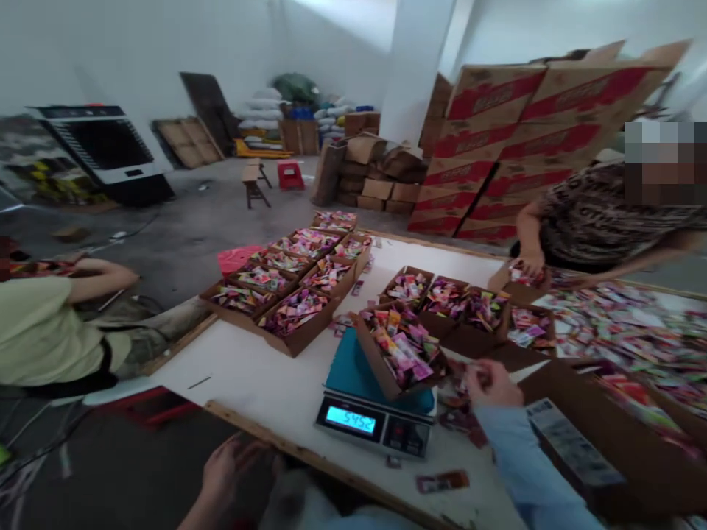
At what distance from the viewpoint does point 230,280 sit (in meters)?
0.79

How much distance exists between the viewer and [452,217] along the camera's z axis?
2.46m

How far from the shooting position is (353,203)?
3301 mm

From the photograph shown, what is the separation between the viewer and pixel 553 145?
162.5 cm

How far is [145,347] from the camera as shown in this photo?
808 millimetres

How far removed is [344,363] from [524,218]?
105.1 cm

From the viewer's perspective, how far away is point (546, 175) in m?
1.78

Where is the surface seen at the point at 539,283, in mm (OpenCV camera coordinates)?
(726, 96, 944)

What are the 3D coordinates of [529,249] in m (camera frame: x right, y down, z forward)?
(0.728, -0.086, 0.997)

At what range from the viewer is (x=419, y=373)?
1.446 ft

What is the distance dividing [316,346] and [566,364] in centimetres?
62.8

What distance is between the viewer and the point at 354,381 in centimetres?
63.4

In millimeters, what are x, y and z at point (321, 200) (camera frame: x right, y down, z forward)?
(-435, -1161, 3130)

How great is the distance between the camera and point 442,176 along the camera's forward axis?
2134 mm
